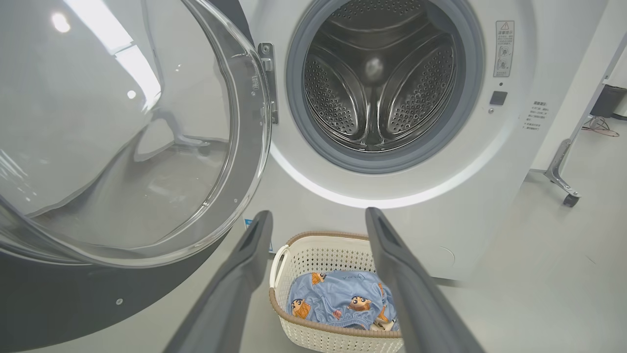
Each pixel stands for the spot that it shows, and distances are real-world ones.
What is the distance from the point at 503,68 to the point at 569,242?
763mm

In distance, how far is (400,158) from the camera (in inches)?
18.51

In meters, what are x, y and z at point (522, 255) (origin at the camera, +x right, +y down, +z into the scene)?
(0.617, 0.250, 0.695)

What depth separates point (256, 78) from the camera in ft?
0.98

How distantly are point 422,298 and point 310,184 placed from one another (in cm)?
46.7

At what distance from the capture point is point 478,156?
433 millimetres

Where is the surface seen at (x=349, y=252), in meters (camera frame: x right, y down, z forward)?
(0.085, 0.191, 0.568)

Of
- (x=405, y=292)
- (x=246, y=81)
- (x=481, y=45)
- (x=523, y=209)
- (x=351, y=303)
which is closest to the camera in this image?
(x=405, y=292)

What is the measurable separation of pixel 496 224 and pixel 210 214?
0.53 meters

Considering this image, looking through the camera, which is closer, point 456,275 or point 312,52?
point 312,52

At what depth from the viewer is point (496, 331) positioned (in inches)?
19.86

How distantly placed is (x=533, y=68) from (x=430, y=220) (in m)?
0.31

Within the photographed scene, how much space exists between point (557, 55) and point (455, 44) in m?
0.14

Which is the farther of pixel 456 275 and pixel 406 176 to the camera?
pixel 456 275

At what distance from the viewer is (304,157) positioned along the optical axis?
513 millimetres

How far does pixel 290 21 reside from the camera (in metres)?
0.39

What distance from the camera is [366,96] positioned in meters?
0.46

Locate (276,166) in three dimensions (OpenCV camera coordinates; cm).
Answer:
(-7.7, -0.9, 51.2)

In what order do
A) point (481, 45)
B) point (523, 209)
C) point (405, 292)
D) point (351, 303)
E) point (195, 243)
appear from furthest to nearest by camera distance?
point (523, 209)
point (351, 303)
point (481, 45)
point (195, 243)
point (405, 292)

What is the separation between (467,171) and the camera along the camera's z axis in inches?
17.54

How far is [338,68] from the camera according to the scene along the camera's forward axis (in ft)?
1.43

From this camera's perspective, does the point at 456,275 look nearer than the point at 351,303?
No

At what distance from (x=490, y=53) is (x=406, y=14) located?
141mm
